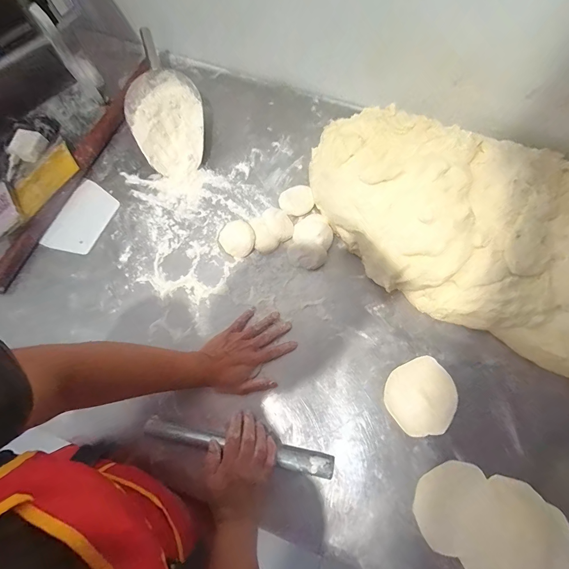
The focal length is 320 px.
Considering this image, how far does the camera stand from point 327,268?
1.898ft

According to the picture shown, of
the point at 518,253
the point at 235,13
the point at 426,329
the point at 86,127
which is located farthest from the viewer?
the point at 235,13

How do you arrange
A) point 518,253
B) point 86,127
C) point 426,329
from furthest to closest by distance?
point 86,127
point 426,329
point 518,253

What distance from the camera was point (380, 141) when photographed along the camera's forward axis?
1.748 ft

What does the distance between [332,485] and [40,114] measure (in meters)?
0.91

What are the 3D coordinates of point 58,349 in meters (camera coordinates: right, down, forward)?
(-0.243, 0.070, 0.343)

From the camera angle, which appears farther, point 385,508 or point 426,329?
point 426,329

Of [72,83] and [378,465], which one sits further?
[72,83]

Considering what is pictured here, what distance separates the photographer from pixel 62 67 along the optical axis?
2.037 feet

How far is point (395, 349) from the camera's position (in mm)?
540

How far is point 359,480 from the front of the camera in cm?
49.4

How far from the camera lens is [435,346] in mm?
541

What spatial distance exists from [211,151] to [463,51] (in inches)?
18.87

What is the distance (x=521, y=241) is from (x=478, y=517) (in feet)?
1.34

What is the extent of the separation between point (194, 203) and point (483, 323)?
547mm

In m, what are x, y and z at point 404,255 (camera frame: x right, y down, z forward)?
(0.187, -0.045, 0.500)

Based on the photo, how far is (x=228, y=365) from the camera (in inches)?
19.79

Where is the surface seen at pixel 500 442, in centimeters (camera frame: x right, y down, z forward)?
(33.7, 24.7, 49.8)

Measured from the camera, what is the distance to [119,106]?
0.67 metres

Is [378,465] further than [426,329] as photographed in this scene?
No

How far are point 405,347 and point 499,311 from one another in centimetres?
14.8

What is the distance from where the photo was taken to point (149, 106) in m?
0.64

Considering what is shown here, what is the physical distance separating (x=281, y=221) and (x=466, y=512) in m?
0.54
